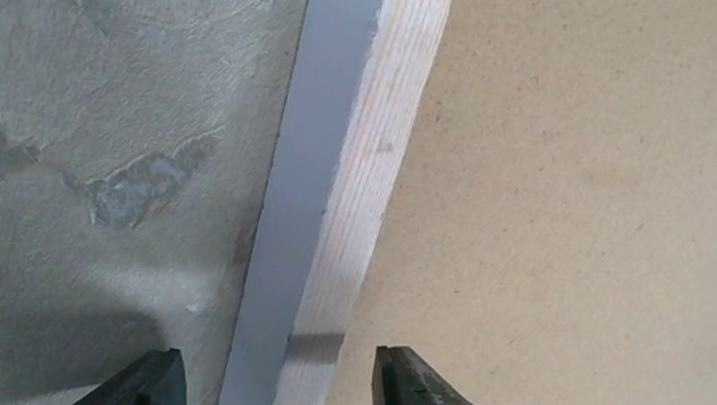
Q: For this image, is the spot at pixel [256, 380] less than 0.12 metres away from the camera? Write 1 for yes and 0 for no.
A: 0
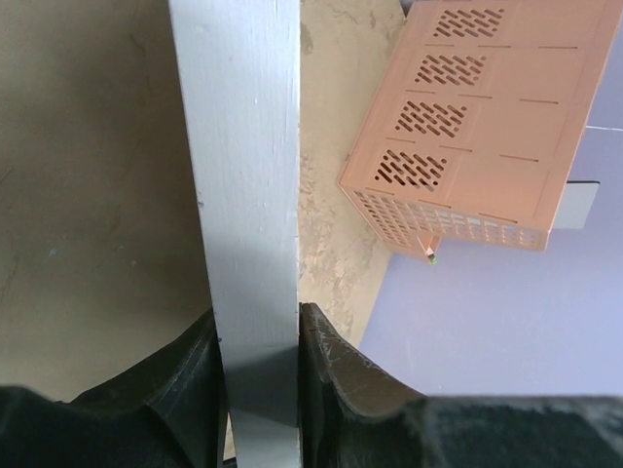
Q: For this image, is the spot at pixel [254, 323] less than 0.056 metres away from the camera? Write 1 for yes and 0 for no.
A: 0
